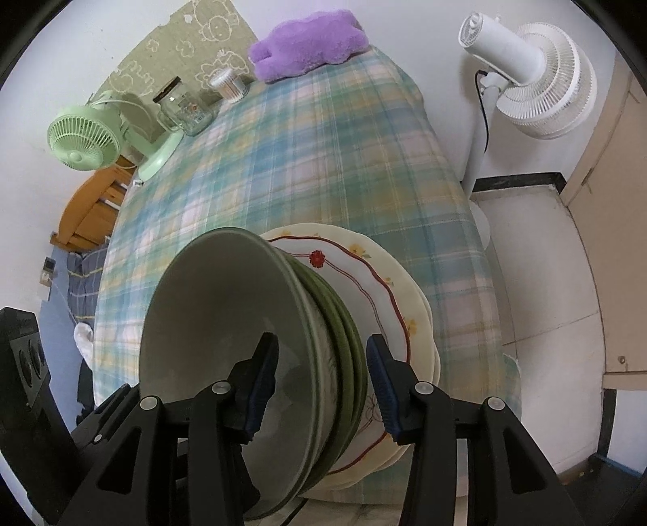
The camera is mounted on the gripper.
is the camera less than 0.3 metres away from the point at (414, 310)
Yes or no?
yes
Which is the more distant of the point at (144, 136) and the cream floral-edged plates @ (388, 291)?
the point at (144, 136)
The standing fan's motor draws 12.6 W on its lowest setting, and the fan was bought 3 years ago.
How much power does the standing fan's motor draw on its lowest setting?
The standing fan's motor draws 12.6 W on its lowest setting.
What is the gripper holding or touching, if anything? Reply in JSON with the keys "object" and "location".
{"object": "stack of bowls", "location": "between the gripper's jaws"}
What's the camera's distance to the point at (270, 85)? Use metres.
0.385 metres
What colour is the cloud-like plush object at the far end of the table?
The plush object is purple.
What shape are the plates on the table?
Round and flat
